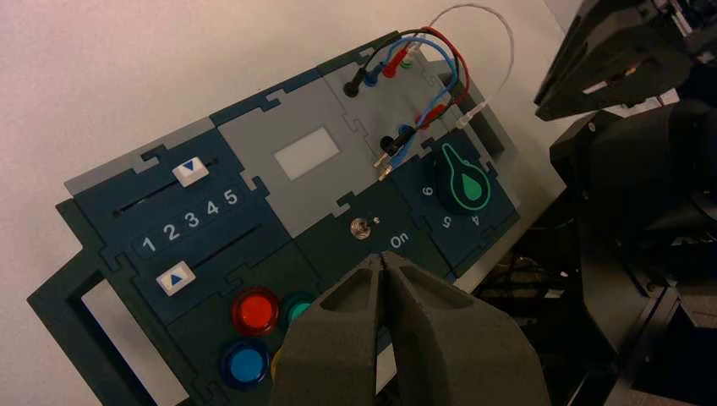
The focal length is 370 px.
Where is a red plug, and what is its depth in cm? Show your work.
Location: (389, 71)
Edges: (386, 76), (405, 47)
Size in the image = √((405 - 386)² + (76 - 47)²) = 35 px
Real size ≈ 2.9 cm
Depth = focal length · real size / size in the image = 370 · 2.9 / 35 = 30.7 cm
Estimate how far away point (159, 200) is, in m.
0.240
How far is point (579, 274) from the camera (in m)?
0.360
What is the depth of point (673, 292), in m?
0.383
